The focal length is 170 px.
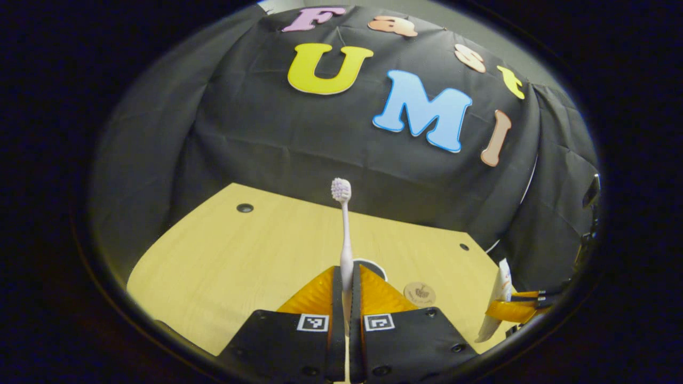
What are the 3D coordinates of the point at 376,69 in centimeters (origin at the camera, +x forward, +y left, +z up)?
(40.7, -11.1, 48.1)

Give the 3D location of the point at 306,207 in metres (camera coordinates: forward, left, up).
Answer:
(0.634, 0.141, -0.043)

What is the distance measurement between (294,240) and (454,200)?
0.681 meters

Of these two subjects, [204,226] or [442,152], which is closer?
[204,226]

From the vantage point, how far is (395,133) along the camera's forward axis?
538 millimetres

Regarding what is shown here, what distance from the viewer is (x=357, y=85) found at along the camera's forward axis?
44.8 cm

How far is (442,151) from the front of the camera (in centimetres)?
56.0

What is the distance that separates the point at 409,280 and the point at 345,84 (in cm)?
69.9

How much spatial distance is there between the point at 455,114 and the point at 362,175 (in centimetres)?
46.7

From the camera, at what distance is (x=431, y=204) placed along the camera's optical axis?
2.175 feet

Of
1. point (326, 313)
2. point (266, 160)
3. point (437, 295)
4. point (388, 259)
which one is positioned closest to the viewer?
point (326, 313)

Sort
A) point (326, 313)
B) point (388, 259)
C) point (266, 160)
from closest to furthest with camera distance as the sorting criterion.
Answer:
point (326, 313), point (388, 259), point (266, 160)

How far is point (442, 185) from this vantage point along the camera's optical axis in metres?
0.621

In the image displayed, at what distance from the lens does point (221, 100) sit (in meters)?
0.449

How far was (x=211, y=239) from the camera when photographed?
0.324 meters

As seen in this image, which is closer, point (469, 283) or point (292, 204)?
point (469, 283)

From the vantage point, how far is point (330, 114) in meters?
0.511

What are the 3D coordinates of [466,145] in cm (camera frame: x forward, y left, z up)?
(53.4, -50.1, 23.7)

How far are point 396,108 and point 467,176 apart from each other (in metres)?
0.451

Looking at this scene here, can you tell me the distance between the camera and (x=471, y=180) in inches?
23.88

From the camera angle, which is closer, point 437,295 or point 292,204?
point 437,295

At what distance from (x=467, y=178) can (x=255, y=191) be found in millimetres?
918

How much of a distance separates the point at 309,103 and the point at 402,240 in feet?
2.083
